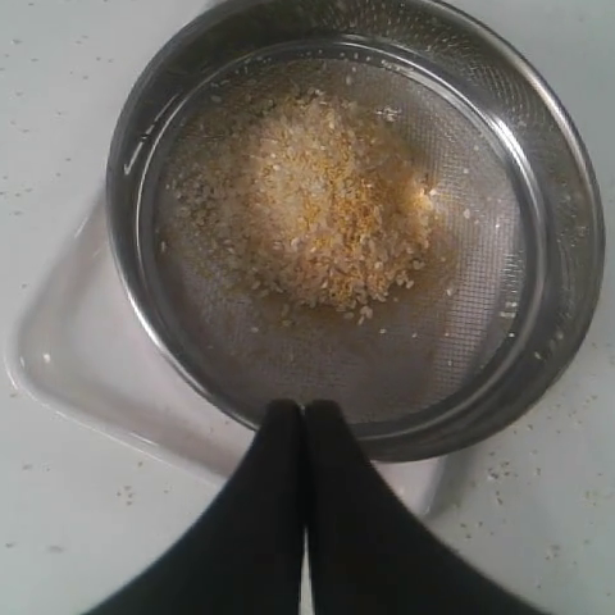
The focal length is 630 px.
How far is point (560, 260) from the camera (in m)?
0.300
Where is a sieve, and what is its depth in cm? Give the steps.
Position in the image: (450, 361)
Opposite edges: (110, 230), (604, 230)
Span in pixels = 604 − 110 = 494 px
True span ≈ 21.4 cm
Distance from the camera = focal length × true span / span in pixels = 630 × 21.4 / 494 = 27.3 cm
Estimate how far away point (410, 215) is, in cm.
30.3
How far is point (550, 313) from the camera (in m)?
0.294
